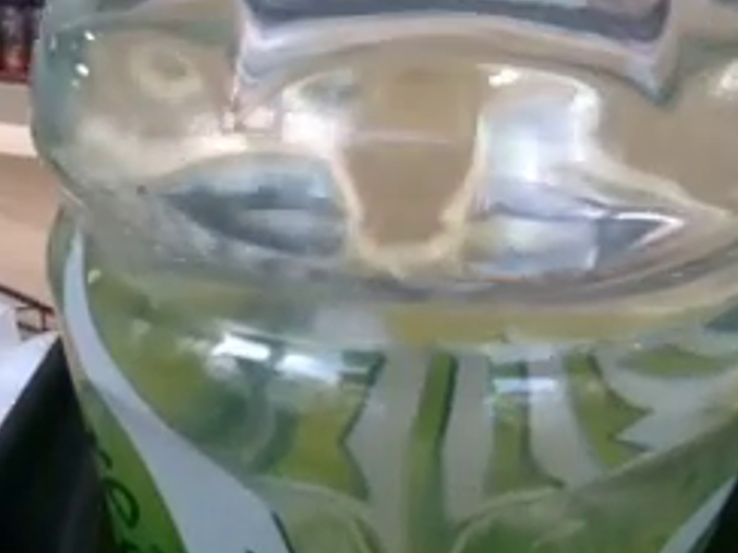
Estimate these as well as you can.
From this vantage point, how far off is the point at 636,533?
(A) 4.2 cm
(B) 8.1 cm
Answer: B
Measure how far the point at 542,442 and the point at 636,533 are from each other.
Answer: 1.4 cm.
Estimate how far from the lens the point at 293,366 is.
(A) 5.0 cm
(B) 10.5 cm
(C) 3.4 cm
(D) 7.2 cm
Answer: D
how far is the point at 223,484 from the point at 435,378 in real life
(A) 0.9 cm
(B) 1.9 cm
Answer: B
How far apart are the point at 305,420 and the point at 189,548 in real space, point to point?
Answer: 1.8 cm.
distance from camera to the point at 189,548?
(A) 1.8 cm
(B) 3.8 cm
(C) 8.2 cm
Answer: C
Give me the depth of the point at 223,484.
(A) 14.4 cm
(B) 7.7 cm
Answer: B
